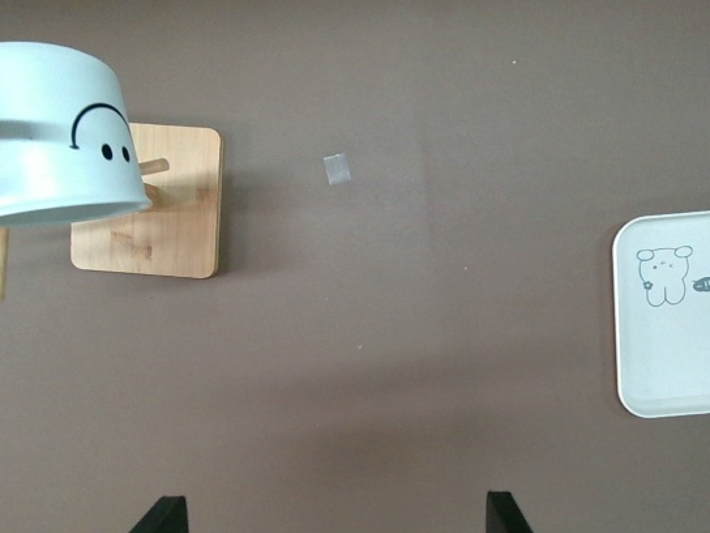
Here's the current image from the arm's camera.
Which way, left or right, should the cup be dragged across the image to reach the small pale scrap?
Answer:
right
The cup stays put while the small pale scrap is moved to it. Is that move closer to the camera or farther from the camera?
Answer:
closer
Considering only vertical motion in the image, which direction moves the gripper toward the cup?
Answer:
up
